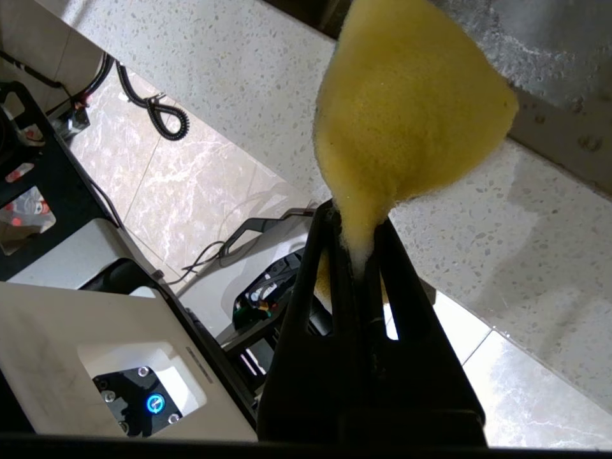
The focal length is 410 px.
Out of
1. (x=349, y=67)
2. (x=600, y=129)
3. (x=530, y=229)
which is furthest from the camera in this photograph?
(x=600, y=129)

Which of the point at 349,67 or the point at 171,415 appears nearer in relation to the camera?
the point at 349,67

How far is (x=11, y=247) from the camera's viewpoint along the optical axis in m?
0.43

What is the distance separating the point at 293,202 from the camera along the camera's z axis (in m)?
1.26

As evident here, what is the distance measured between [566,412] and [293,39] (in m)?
1.14

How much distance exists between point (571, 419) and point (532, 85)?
3.161 feet

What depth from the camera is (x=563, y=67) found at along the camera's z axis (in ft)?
1.27

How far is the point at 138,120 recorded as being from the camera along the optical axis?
149.3 cm

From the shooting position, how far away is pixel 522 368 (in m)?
1.05

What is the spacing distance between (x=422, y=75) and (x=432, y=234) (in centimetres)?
16.9

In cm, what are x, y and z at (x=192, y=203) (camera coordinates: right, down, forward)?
(-38.7, -9.0, 142.0)

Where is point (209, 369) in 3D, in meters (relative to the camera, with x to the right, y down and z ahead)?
(-0.092, 0.134, 0.396)

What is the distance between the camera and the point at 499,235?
0.803 feet

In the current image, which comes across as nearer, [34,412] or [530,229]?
[34,412]

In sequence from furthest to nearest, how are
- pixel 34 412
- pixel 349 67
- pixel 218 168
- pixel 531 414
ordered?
pixel 218 168 → pixel 531 414 → pixel 34 412 → pixel 349 67

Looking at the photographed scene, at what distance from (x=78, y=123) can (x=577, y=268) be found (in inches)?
68.50

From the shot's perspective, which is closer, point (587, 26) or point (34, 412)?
point (34, 412)

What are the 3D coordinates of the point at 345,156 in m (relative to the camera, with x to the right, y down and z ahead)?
(0.010, -0.018, 0.101)

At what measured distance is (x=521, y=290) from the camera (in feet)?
0.80

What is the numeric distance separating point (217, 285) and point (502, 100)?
107.9 centimetres

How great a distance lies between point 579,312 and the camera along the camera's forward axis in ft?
0.76

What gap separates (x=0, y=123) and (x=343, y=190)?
1.562 ft

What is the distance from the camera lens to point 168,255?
58.39 inches
